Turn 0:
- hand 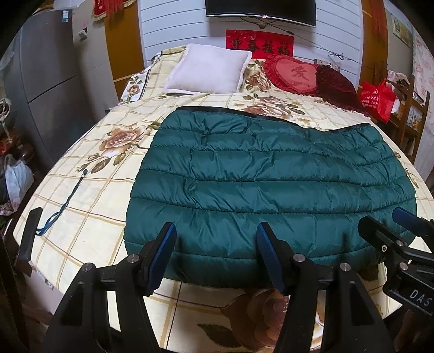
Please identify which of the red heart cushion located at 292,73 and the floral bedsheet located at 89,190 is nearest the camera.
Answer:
the floral bedsheet
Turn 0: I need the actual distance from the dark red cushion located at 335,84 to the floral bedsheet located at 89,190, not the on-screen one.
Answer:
roughly 145.5cm
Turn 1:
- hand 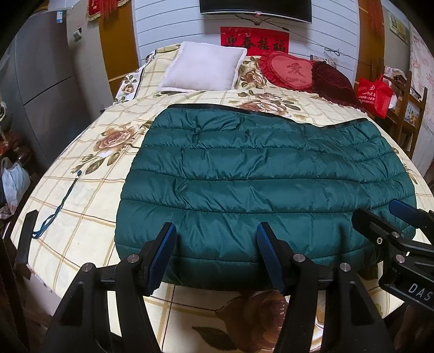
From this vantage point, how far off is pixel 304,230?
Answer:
roughly 12.8cm
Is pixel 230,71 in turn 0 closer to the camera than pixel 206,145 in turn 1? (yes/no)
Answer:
no
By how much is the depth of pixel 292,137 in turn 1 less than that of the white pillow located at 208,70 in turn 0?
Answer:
52.1cm
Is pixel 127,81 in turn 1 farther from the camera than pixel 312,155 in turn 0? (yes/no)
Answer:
yes
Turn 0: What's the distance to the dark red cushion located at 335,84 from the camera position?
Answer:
roughly 82.4cm
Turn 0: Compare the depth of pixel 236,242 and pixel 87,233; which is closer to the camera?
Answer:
pixel 236,242
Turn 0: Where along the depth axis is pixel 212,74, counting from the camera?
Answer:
roughly 71.7cm
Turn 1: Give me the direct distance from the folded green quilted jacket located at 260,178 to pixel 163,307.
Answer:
roughly 18.4cm
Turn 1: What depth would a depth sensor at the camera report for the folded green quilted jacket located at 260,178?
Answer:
roughly 16.7cm
